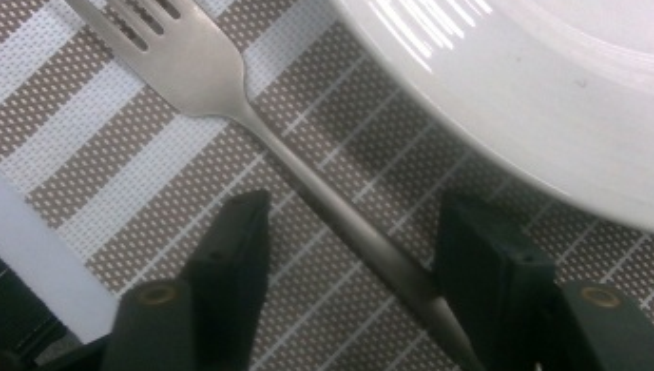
Input: Could you work out the distance between the surface at (451, 31) and the surface at (208, 364)?
Output: 7.4 centimetres
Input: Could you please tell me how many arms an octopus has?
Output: Eight arms.
Input: Tell me the distance from the viewpoint to the fork near (200, 69).
Output: 10.7 centimetres
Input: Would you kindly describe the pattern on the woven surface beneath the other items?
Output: It has brown and white stripes with a fine, speckled weave.
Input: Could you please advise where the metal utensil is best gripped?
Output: By its handle, away from the tines.
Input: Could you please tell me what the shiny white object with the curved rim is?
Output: It appears to be a white plate.
